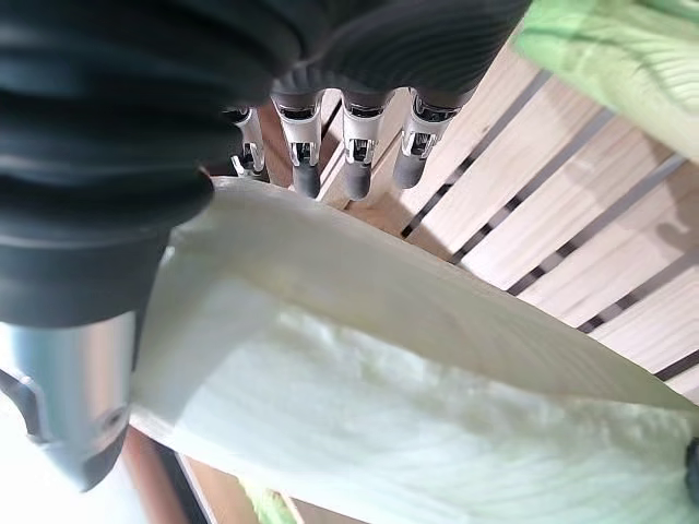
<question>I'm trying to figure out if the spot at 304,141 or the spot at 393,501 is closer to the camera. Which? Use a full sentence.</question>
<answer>Comparing how far the spot at 304,141 and the spot at 393,501 are from the camera, the nearer is the spot at 393,501.</answer>
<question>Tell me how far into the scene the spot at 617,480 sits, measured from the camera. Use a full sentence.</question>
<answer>The spot at 617,480 lies at roughly 0.100m from the camera.</answer>
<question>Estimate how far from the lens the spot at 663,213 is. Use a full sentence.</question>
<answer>From the lens, the spot at 663,213 is about 0.362m away.</answer>
